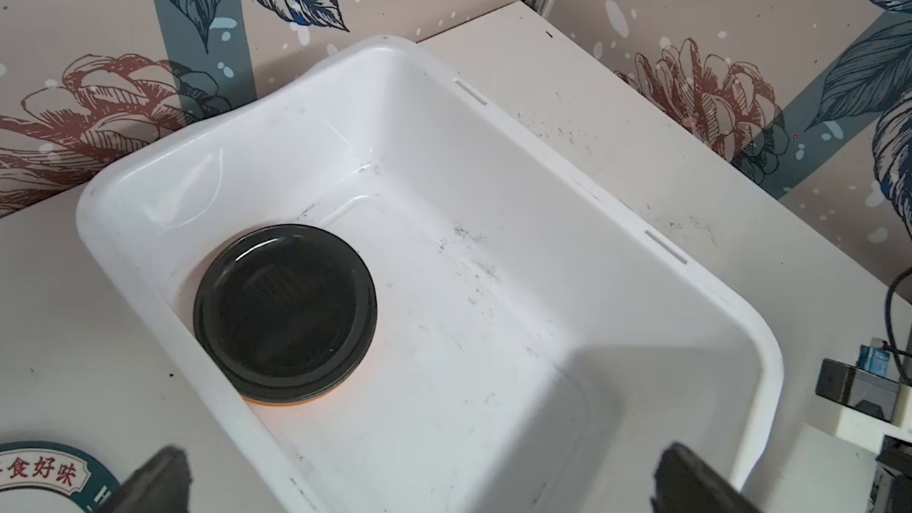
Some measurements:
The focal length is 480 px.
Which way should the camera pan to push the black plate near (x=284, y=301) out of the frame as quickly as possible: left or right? right
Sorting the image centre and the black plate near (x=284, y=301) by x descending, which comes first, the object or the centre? the centre
